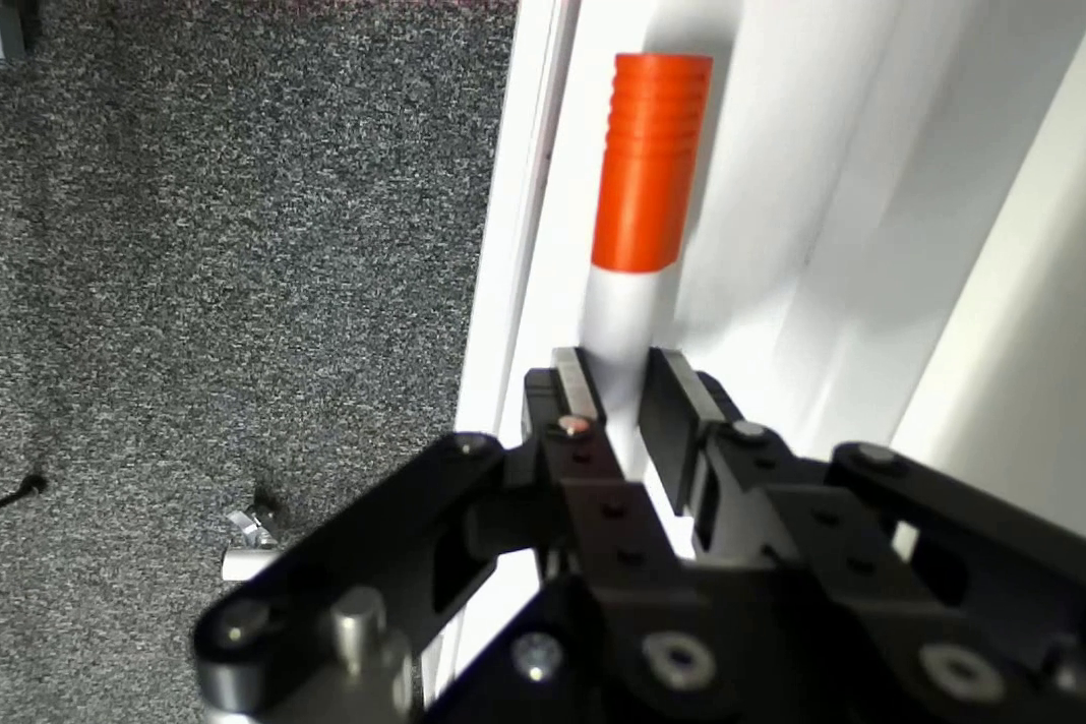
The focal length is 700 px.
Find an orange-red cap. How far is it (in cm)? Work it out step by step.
Position in the image: (660, 82)
Endpoints: (637, 271), (665, 55)
Size in pixels = sqrt((665 - 637)**2 + (271 - 55)**2) = 218 px
Real size ~ 4.5 cm
Distance = focal length * real size / size in pixels = 700 * 4.5 / 218 = 14.4 cm
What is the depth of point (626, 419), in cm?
17.6
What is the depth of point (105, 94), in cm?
75.4
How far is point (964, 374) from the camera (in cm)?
47.8
